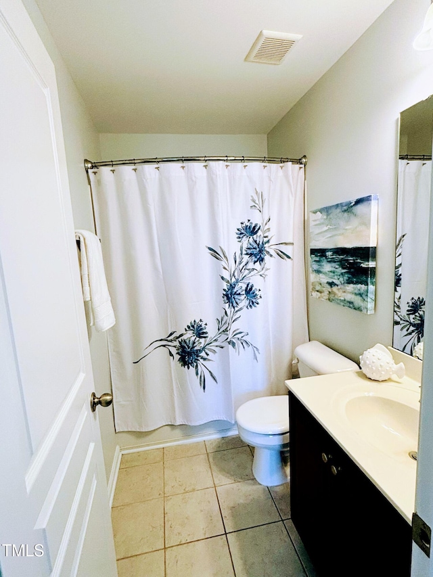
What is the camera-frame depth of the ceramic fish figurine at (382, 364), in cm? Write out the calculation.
Edge pixels: (360, 365), (404, 366)
True size parallel to the image plane ≈ 20.2 cm
Size in the image = √((404 − 360)² + (366 − 365)²) = 44 px
Focal length ≈ 270 px
Distance from the camera = focal length × true size / size in the image = 270 × 20.2 / 44 = 124.0 cm
